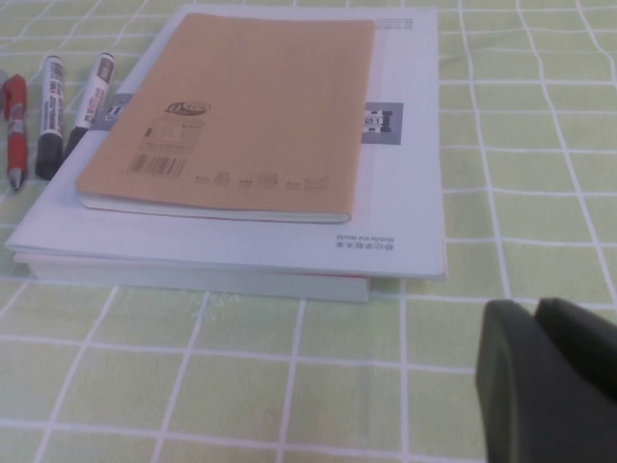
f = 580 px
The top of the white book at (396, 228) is 0.02 m above the table.
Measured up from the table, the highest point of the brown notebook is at 0.03 m.
